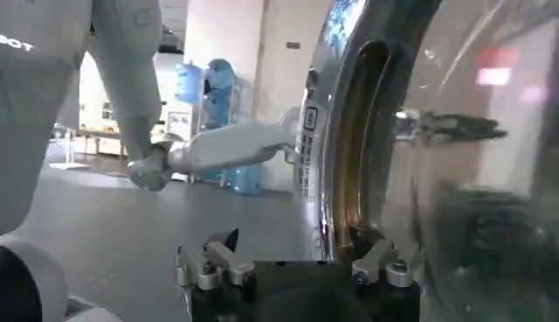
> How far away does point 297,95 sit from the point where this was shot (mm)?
About 4587 mm.
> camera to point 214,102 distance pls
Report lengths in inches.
Looks like 187.0 in.
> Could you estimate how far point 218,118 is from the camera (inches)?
Roughly 187.7 in.
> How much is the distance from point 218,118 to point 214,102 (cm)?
Best guess: 26.5 cm.
